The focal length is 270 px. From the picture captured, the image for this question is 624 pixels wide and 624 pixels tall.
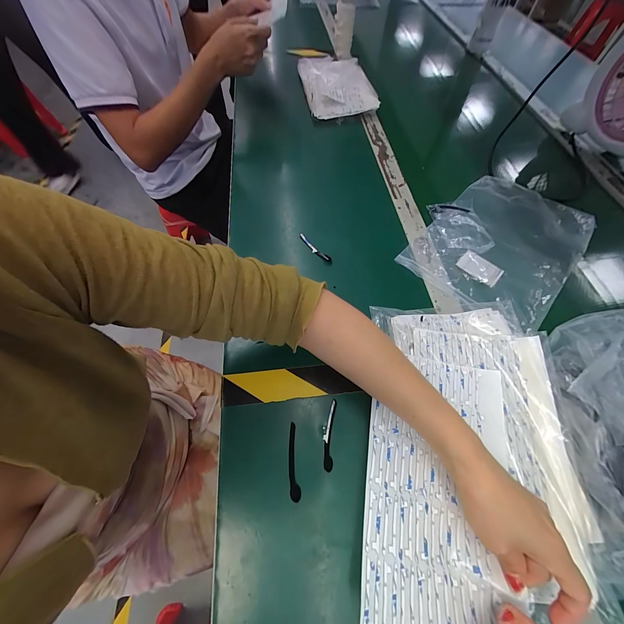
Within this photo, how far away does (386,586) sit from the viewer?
222 millimetres

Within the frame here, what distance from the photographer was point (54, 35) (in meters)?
0.456

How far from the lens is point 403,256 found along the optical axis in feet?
1.441

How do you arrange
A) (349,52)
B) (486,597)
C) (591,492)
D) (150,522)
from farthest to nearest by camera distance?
(349,52), (150,522), (591,492), (486,597)

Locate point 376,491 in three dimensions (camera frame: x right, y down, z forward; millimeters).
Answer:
(61, 171, 257)

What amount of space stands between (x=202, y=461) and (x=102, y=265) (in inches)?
15.30

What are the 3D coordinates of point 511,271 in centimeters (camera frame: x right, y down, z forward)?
(32.9, -6.7, 44.5)

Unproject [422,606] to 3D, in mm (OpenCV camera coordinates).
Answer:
(91, 243, 223)

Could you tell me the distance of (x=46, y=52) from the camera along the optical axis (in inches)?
18.64

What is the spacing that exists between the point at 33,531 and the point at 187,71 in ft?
3.076

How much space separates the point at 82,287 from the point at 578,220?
707 mm

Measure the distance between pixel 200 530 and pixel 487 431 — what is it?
0.410 metres

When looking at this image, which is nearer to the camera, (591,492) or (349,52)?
(591,492)

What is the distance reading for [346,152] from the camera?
74.2 cm

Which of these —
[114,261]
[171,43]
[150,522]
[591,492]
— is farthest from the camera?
[171,43]

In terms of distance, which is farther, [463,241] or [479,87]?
[479,87]

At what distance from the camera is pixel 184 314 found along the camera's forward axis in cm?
20.3

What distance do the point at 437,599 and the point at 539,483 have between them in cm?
15.4

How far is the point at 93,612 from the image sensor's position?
801 mm

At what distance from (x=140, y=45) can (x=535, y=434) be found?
97.1 cm

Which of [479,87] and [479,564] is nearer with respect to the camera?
[479,564]

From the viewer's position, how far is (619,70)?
58.2cm

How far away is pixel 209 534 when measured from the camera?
15.41 inches
